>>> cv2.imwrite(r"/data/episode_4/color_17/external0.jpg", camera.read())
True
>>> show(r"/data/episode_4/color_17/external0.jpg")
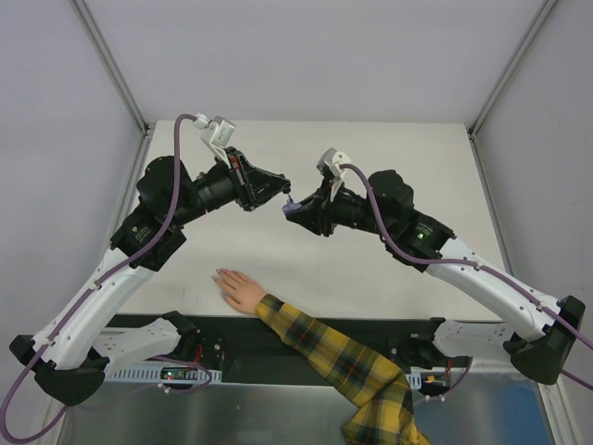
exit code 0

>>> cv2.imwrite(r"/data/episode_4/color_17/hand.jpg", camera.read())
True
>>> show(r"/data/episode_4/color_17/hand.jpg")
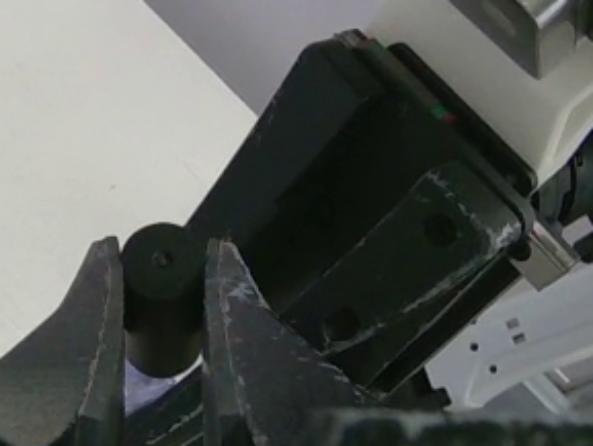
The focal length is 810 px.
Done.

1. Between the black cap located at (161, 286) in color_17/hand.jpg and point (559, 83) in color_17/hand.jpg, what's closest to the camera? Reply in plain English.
Of the black cap located at (161, 286) in color_17/hand.jpg and point (559, 83) in color_17/hand.jpg, the shallower in depth is the black cap located at (161, 286) in color_17/hand.jpg.
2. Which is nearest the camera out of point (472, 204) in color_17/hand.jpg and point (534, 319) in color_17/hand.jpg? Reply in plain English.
Of point (472, 204) in color_17/hand.jpg and point (534, 319) in color_17/hand.jpg, the lower depth value goes to point (472, 204) in color_17/hand.jpg.
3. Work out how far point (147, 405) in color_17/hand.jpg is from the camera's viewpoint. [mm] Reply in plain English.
Point (147, 405) in color_17/hand.jpg is at a depth of 202 mm.
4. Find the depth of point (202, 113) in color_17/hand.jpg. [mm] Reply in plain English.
Point (202, 113) in color_17/hand.jpg has a depth from the camera of 807 mm.
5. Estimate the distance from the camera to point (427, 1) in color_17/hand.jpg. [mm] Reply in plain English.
The distance between the camera and point (427, 1) in color_17/hand.jpg comes out to 191 mm.
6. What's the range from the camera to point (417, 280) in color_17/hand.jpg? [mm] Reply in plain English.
The camera sees point (417, 280) in color_17/hand.jpg at a depth of 187 mm.
